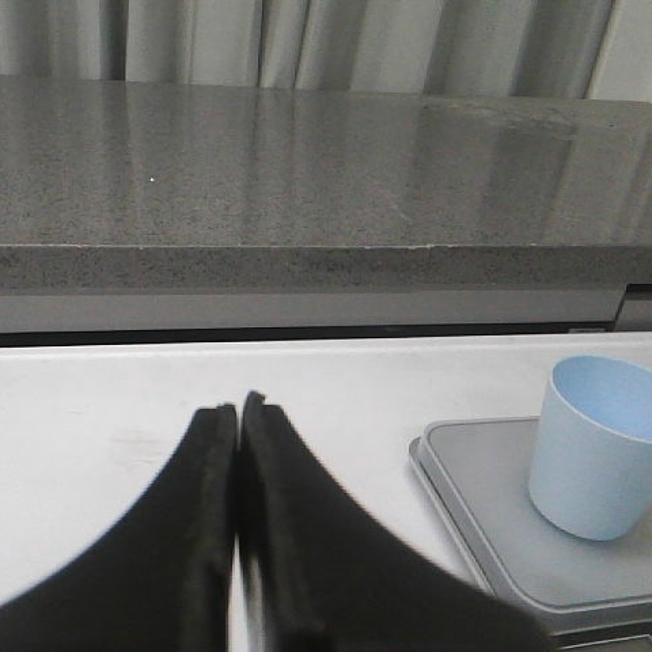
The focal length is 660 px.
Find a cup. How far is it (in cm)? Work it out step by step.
Position in the image: (599, 469)
Edges: (588, 538), (620, 360)
Apparent size = √((620 - 588)² + (538 - 360)²) = 181 px
Real size ≈ 10.1 cm
Distance from the camera = focal length × real size / apparent size = 660 × 10.1 / 181 = 36.8 cm
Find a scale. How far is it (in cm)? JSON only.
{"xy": [599, 594], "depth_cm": 34.5}
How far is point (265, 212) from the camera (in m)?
0.618
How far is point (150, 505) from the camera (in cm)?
8.5
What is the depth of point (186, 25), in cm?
107.4
